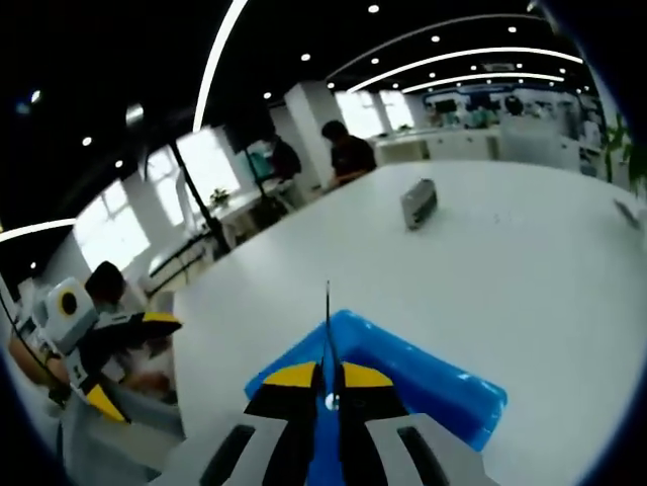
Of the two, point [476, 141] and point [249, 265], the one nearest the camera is point [249, 265].
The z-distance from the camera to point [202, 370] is 10.1 inches.
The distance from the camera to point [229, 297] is 16.7 inches.
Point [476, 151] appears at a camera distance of 64.8 inches.
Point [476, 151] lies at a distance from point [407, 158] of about 43.0 inches.
